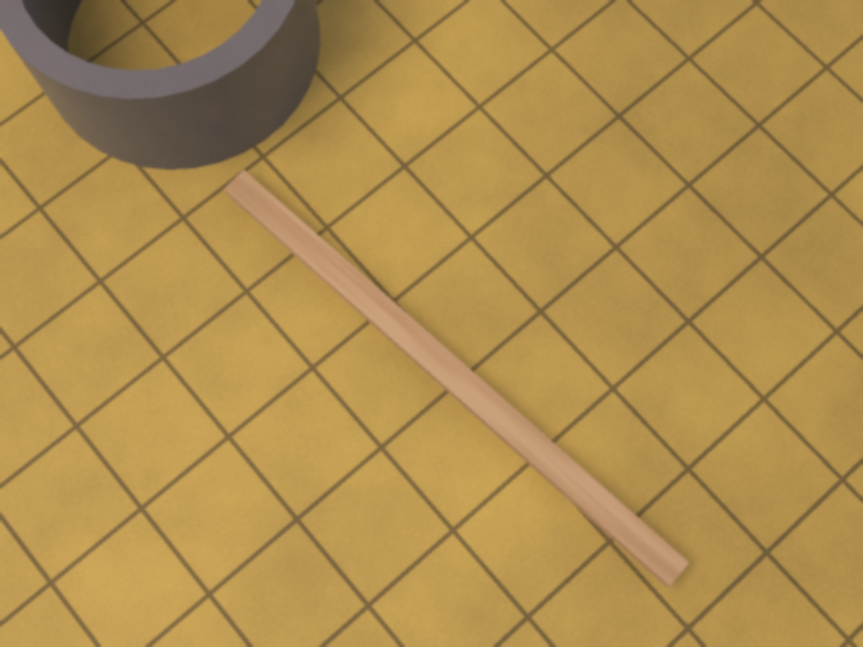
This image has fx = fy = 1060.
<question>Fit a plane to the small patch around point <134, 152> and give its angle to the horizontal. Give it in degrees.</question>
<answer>about 90°</answer>
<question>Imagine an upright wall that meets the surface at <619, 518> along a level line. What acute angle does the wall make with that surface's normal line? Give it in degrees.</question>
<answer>about 0°</answer>
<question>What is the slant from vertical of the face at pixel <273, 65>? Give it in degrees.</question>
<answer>about 0°</answer>
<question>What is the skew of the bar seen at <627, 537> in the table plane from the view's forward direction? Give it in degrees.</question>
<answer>about 49°</answer>
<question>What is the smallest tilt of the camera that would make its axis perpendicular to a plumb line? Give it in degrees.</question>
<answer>about 74°</answer>
